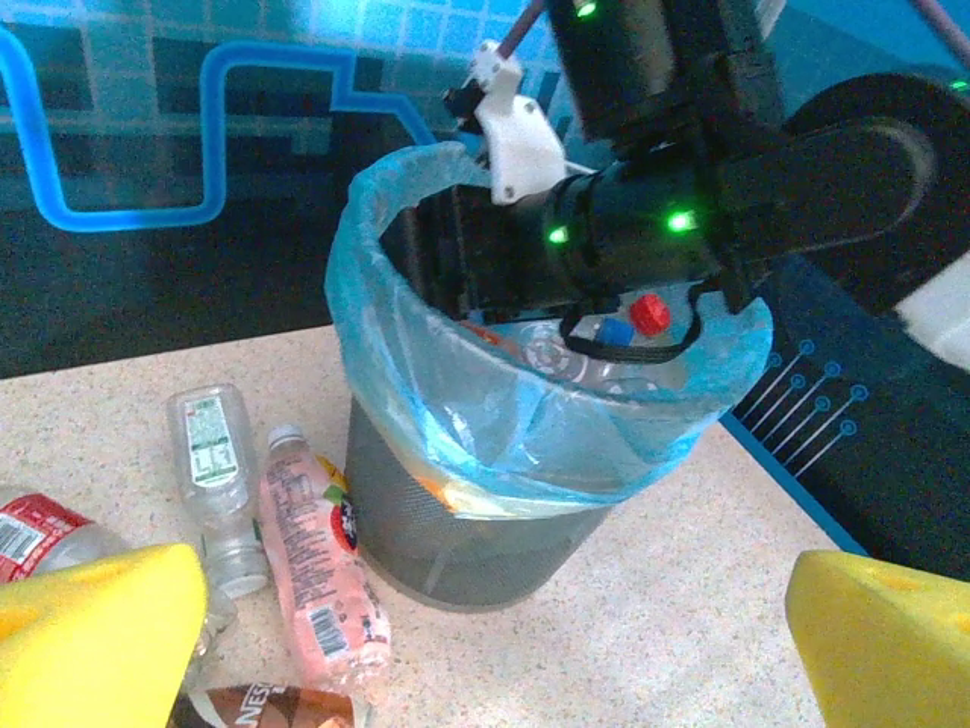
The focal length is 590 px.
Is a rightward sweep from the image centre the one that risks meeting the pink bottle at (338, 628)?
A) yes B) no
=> B
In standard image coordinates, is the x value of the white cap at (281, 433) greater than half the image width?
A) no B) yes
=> A
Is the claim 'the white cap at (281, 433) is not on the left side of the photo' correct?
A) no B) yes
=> A
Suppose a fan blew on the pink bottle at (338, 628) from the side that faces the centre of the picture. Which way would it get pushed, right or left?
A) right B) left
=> B
